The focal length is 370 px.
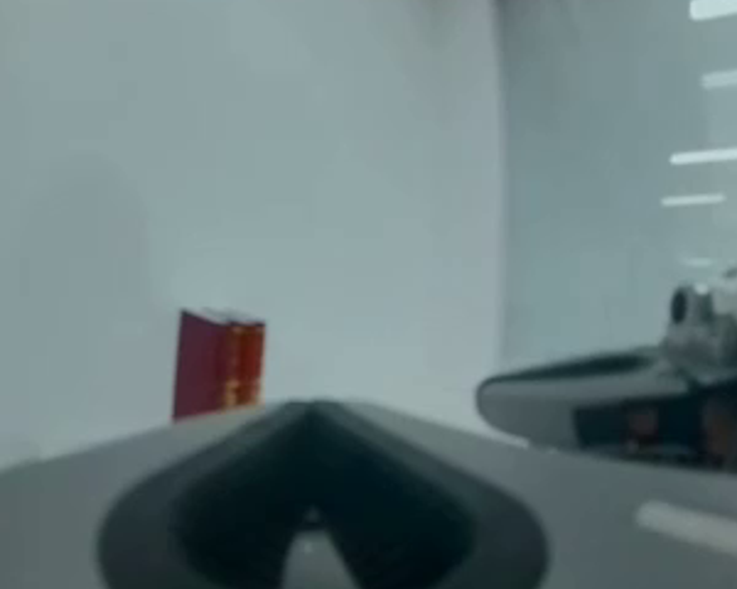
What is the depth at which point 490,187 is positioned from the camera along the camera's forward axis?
1.277 metres

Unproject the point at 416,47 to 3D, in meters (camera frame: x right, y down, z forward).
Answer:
(0.221, -0.965, 1.272)

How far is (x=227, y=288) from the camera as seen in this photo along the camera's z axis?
76.8cm

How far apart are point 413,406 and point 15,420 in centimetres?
102.4

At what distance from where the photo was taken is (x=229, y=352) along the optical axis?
0.600m

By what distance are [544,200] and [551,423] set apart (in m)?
1.181

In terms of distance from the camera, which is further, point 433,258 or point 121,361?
point 433,258

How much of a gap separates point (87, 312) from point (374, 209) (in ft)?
2.739

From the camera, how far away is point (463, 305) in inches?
52.64

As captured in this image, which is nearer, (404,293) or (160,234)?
(160,234)

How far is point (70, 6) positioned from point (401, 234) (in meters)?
1.109

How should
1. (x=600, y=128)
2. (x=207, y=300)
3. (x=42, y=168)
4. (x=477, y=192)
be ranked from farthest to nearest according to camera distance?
(x=477, y=192), (x=600, y=128), (x=207, y=300), (x=42, y=168)

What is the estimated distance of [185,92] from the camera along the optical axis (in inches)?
24.55

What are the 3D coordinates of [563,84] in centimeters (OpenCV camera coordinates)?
(70.3, -68.9, 110.2)

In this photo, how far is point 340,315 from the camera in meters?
1.054

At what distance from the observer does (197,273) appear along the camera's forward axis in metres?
0.710

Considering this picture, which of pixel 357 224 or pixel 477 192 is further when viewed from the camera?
pixel 477 192

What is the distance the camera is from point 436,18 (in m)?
1.369

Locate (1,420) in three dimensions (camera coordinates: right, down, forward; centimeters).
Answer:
(-59.0, 24.7, 44.1)

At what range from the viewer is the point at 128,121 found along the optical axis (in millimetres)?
548

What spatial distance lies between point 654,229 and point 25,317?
1.510 metres

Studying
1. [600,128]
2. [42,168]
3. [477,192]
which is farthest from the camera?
[477,192]

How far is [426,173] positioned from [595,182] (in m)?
0.588
